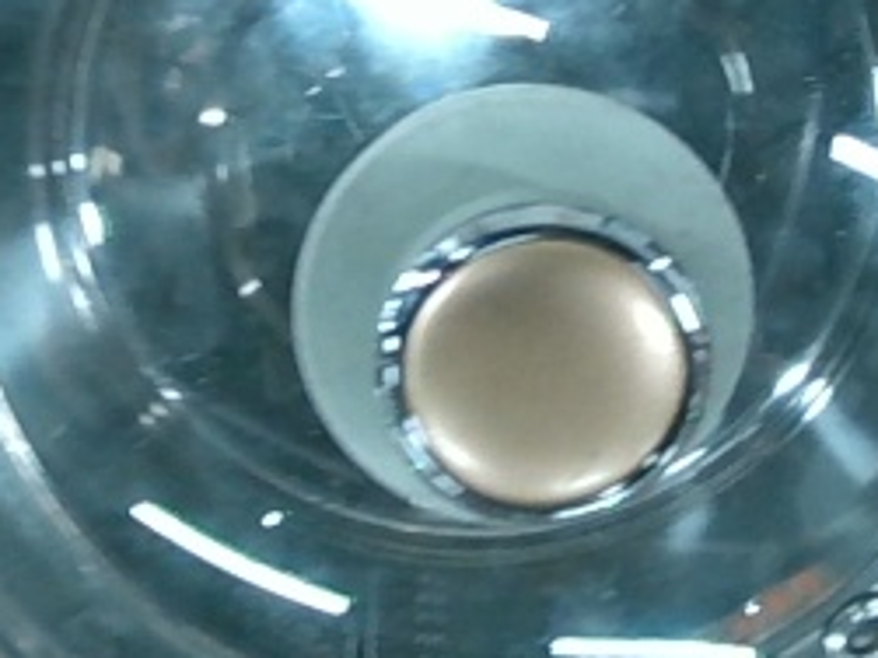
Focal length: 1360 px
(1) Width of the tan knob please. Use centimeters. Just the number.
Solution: 3.7
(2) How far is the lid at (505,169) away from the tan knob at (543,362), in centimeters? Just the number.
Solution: 3.1
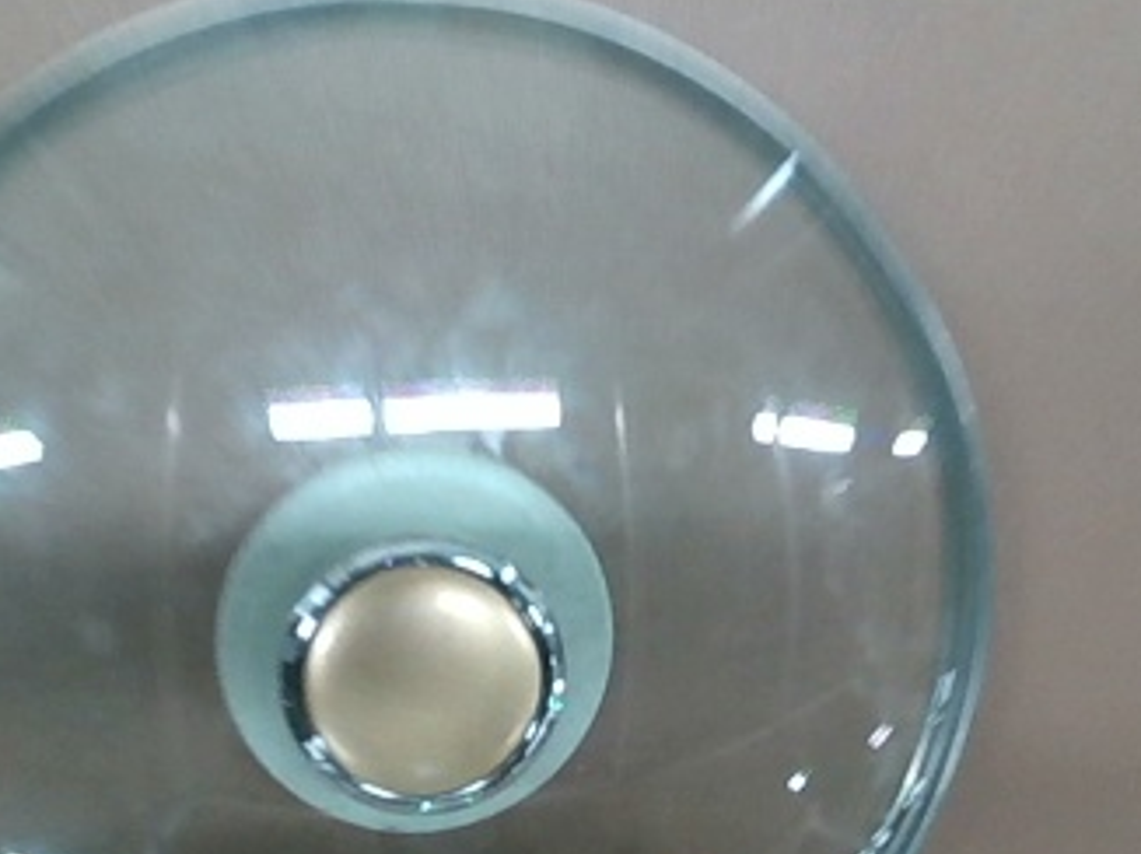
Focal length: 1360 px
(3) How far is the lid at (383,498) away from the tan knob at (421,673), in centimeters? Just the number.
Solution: 3.3
